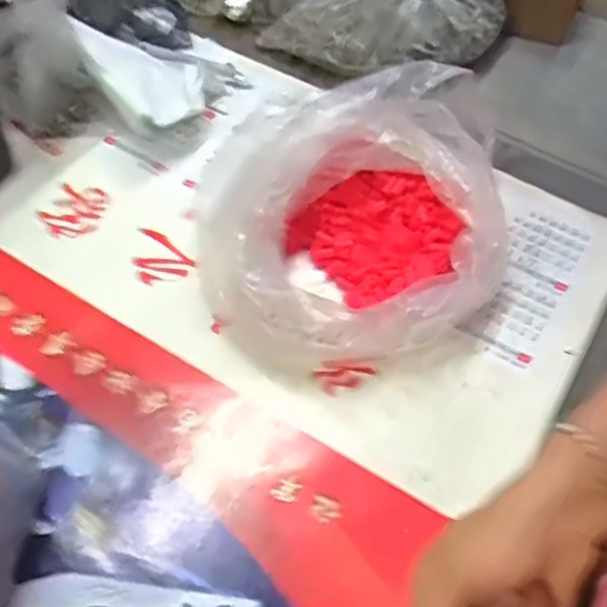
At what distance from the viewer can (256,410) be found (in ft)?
1.560

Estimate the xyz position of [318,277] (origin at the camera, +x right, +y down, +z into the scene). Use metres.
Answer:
(0.012, -0.019, 0.523)

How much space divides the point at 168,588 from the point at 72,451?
0.355 feet

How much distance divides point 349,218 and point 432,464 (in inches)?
7.60

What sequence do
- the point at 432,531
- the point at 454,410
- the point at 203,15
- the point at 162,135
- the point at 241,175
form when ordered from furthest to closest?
the point at 203,15, the point at 162,135, the point at 241,175, the point at 454,410, the point at 432,531

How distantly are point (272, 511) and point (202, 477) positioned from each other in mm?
51

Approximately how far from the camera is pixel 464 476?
0.468 metres

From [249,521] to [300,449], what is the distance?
0.056 m

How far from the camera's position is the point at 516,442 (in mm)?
472

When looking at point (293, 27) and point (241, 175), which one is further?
point (293, 27)

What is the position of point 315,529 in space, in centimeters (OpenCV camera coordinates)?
(0.8, 14.1, 43.3)

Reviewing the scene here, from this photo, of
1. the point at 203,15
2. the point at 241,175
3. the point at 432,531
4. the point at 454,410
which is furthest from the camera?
the point at 203,15

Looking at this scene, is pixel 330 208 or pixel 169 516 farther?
pixel 330 208

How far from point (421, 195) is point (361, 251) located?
0.065 metres

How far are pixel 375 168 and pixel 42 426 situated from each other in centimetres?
30.1

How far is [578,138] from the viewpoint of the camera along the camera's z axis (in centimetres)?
60.4

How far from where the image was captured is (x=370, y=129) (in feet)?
1.803

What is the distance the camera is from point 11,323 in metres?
0.502

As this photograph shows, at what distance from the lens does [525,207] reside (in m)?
0.555

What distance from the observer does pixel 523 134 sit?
23.51 inches

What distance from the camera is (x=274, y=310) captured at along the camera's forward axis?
1.478 ft

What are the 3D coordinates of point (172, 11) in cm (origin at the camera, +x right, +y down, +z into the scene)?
(-12.1, -27.2, 65.1)

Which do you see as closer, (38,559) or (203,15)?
(38,559)
